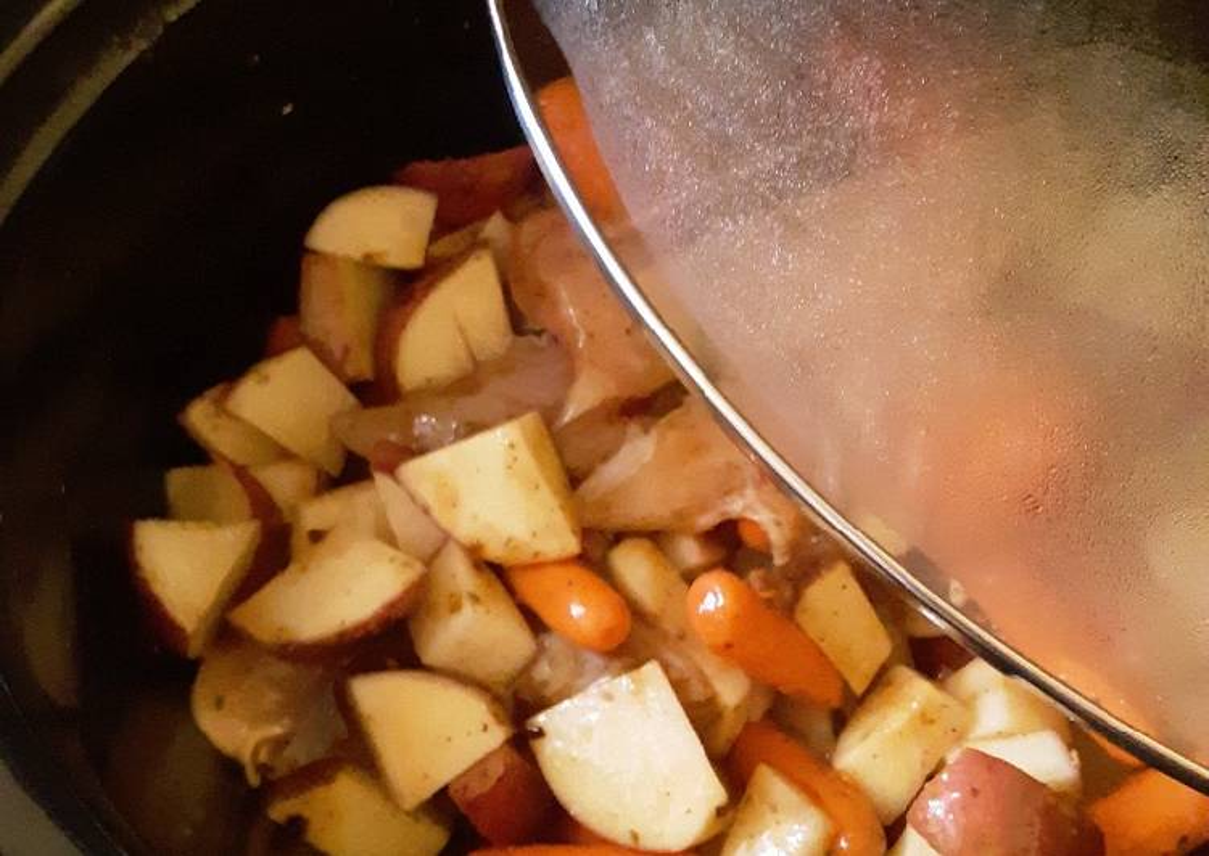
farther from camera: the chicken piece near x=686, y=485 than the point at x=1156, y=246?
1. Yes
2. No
1.

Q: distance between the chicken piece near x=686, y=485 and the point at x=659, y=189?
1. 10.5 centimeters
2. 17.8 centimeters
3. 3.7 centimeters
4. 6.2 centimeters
1.

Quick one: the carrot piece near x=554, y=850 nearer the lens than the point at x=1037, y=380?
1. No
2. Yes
1.

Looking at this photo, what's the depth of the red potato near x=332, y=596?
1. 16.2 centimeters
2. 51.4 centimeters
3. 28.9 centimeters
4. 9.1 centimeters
2.

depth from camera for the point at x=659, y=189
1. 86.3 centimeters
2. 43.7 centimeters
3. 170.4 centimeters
2.

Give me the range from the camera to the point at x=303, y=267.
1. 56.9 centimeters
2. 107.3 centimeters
1.

